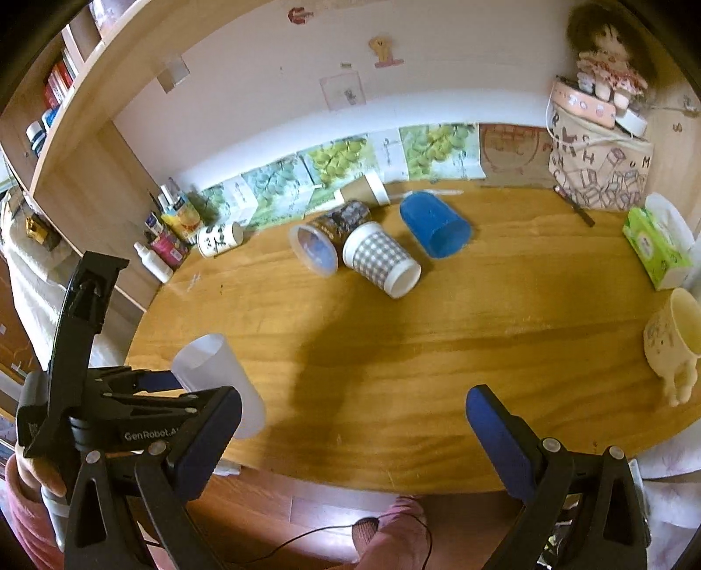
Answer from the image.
| real distance the spot at (x=282, y=277) to the spot at (x=441, y=479) (m) | 0.37 |
| depth at the spot at (x=391, y=373) (m) | 0.30 |
| larger camera distance the spot at (x=282, y=277) or the spot at (x=338, y=227) | spot at (x=282, y=277) |
| further back: the spot at (x=509, y=432) or the spot at (x=302, y=399) | spot at (x=302, y=399) |
| sensor-to-spot at (x=441, y=479) distance (m) | 0.22 |
